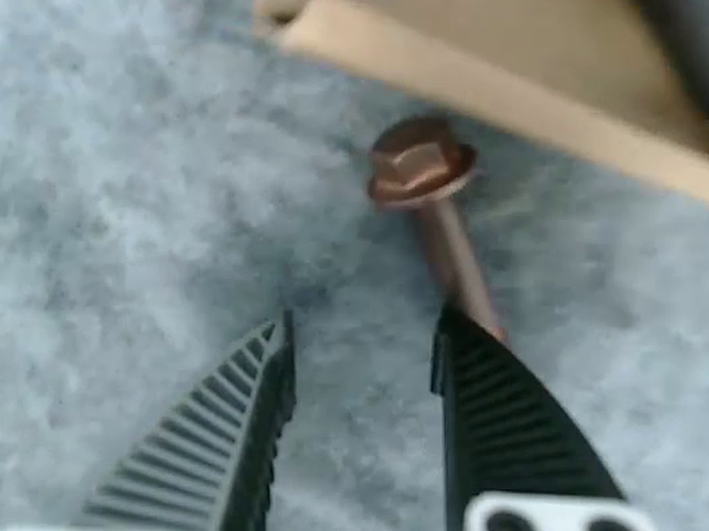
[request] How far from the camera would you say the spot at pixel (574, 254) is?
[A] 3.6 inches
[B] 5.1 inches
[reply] B
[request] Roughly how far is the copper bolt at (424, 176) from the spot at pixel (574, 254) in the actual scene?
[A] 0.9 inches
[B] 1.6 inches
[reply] B
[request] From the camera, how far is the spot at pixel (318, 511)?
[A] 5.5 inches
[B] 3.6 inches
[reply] A
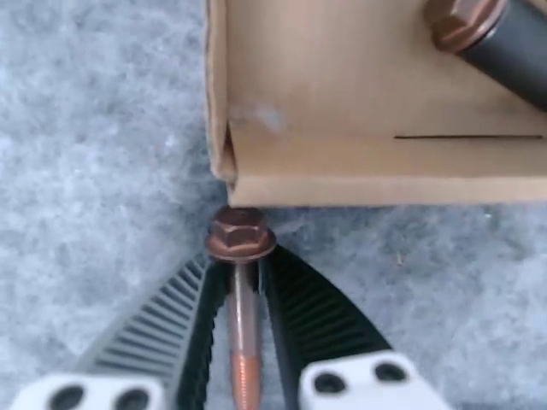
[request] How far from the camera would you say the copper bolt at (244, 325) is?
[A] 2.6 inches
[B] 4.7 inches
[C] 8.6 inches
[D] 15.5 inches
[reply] B
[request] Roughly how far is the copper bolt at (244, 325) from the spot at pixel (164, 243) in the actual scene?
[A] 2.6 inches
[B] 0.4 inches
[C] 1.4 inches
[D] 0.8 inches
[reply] C
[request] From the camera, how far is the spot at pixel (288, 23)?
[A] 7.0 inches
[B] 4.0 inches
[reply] B
